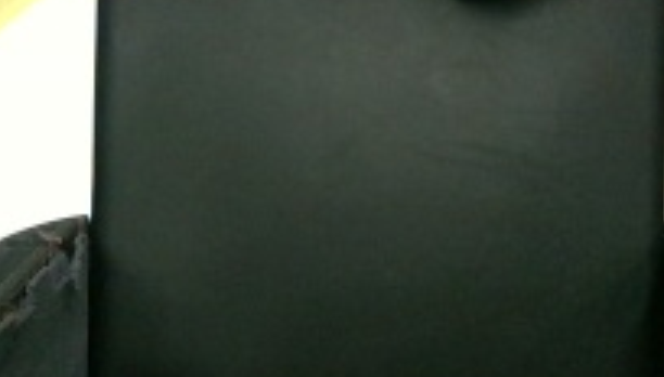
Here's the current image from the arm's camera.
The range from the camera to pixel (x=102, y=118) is 9 cm.
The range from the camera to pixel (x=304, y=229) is 8 cm.
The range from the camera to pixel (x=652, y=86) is 9 cm.
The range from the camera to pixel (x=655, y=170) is 9 cm.
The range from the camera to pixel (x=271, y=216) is 8 cm.
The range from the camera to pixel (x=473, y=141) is 9 cm.
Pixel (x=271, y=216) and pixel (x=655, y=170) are 5 cm apart.
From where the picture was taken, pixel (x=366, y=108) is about 9 cm away.
